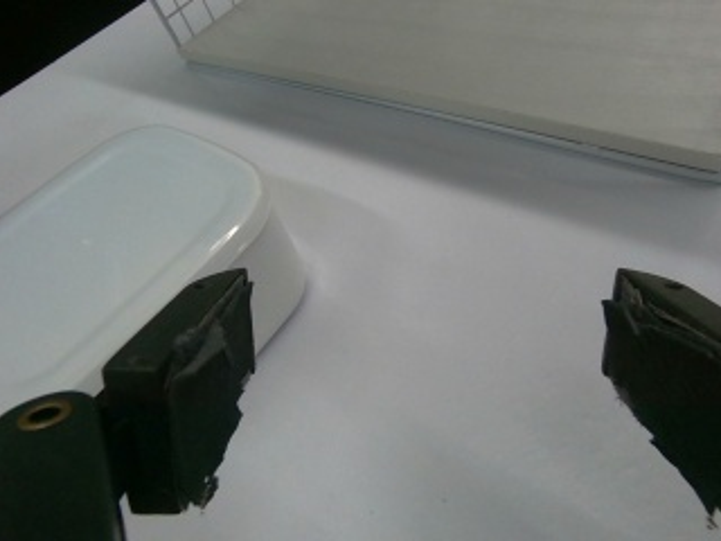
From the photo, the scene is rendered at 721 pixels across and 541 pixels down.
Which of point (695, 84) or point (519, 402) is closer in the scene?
point (519, 402)

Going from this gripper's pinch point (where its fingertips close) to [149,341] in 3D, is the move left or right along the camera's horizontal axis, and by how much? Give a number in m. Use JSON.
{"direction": "left", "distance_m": 0.045}

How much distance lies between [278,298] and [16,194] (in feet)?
0.864

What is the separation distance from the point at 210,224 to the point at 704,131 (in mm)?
208

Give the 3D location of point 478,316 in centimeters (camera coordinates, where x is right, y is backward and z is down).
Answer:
(4.9, -19.9, 1.9)

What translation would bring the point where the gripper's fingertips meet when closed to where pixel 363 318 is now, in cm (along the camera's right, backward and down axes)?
(-1.3, -10.3, 1.5)

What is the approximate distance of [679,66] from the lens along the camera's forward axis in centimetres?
23.2

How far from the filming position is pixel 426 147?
27.1 centimetres

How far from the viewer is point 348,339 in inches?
8.32

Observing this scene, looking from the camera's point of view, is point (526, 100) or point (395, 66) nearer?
point (526, 100)

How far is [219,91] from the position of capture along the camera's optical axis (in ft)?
1.216

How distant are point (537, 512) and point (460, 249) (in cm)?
11.2

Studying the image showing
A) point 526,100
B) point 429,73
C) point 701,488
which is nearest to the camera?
point 701,488

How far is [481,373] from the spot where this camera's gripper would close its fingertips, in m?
0.086

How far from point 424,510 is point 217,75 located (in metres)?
0.348

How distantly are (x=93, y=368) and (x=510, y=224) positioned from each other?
173 millimetres

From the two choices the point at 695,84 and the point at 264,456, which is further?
the point at 695,84

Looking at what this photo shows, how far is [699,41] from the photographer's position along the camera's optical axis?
9.39 inches

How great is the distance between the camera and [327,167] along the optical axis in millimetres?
284

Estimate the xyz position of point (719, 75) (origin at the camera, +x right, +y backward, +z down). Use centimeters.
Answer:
(17.0, -22.1, -9.2)

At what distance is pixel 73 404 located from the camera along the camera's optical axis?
0.217 ft

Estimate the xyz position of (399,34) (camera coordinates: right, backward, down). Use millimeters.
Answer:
(26, -322, -156)

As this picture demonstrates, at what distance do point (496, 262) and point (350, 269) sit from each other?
0.068 m

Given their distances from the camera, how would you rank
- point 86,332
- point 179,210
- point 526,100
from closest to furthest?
point 86,332 < point 179,210 < point 526,100

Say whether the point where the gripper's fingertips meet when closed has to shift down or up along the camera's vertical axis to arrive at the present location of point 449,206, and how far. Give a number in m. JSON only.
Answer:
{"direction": "up", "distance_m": 0.038}

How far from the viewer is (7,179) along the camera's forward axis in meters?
0.372

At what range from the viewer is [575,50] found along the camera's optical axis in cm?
26.2
